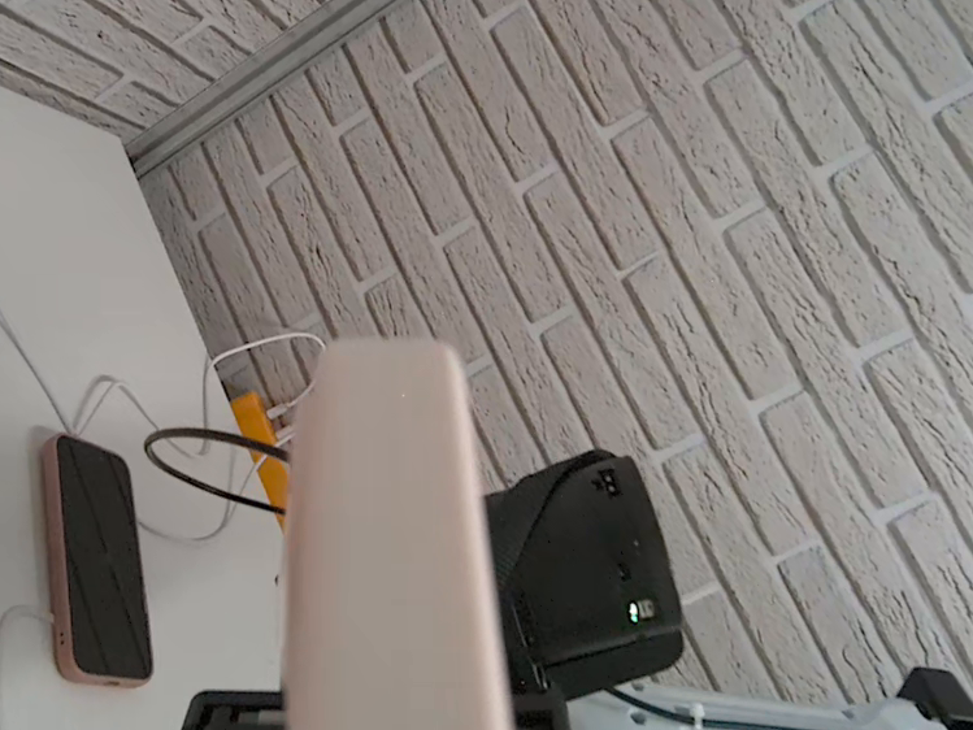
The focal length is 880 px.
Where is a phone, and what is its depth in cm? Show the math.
Location: (92, 525)
Endpoints: (85, 442), (105, 683)
Size in the image = √((105 − 85)² + (683 − 442)²) = 242 px
Physical size ≈ 14.3 cm
Depth = focal length × physical size / size in the image = 880 × 14.3 / 242 = 52.0 cm
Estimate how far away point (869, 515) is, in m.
0.713
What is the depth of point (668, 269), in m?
0.772
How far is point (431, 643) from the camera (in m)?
0.066
